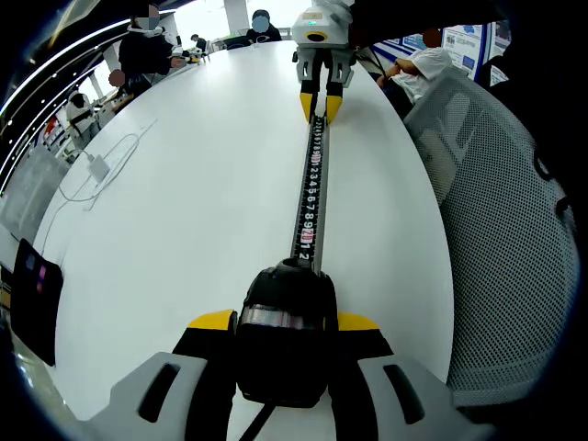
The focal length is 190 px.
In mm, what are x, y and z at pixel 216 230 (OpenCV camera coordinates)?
(-76, 6, 193)

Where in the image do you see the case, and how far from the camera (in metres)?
[286,335], 0.070 metres

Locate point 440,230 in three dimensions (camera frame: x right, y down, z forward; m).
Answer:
(0.170, 0.006, 0.172)

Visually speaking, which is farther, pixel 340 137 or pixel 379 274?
pixel 340 137

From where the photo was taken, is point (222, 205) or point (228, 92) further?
point (228, 92)

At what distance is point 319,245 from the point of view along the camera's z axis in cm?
17.0

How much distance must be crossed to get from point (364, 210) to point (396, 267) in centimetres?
6.7

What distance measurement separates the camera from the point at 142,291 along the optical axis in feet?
0.521

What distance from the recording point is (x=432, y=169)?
0.752 ft

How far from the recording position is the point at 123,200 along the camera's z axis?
234 millimetres

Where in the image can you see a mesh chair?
(496, 229)

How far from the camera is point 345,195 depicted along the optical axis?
0.667 feet

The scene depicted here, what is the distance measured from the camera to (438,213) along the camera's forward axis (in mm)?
181

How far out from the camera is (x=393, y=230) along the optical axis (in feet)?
0.585

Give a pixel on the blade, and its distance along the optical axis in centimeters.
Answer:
(311,184), 20.5 centimeters

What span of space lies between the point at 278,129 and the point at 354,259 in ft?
0.737

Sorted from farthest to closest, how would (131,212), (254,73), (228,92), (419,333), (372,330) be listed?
(254,73) > (228,92) > (131,212) > (419,333) > (372,330)

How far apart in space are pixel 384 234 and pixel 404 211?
4.2 centimetres

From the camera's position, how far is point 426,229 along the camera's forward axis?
17.4cm

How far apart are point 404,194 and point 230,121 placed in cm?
30.7
